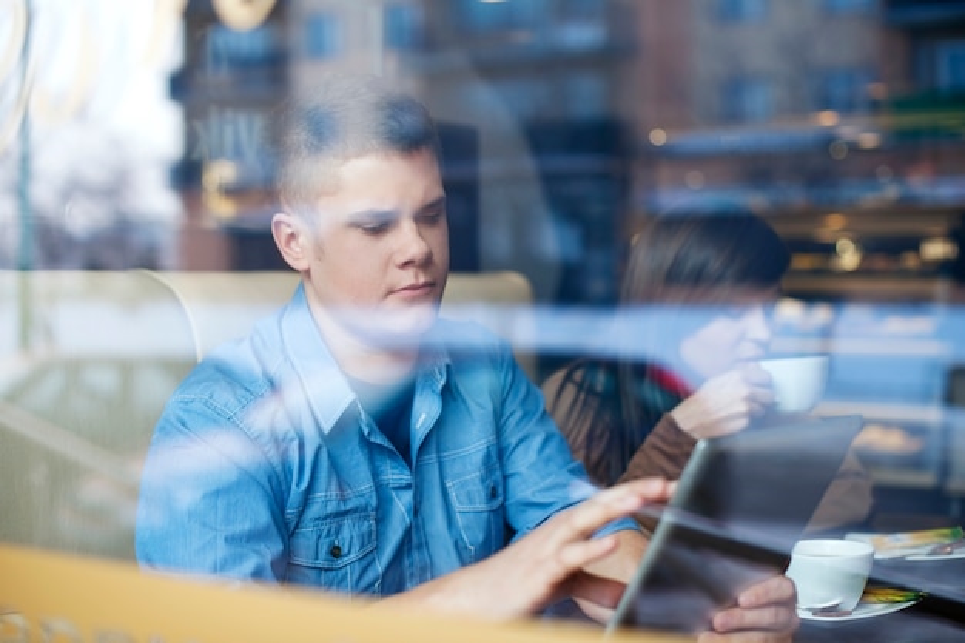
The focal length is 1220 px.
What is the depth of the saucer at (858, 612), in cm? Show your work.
Edges: (798, 616), (915, 603)
Real span ≈ 12.0 cm
Span in the image = sqrt((915 - 798)^2 + (616 - 603)^2) = 118 px
Depth = focal length * real span / span in the image = 1220 * 12.0 / 118 = 124.1 cm
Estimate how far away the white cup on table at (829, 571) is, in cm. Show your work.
Edges: (785, 573), (870, 573)
Real span ≈ 8.4 cm
Span in the image = 870 - 785 = 85 px
Depth = focal length * real span / span in the image = 1220 * 8.4 / 85 = 120.6 cm
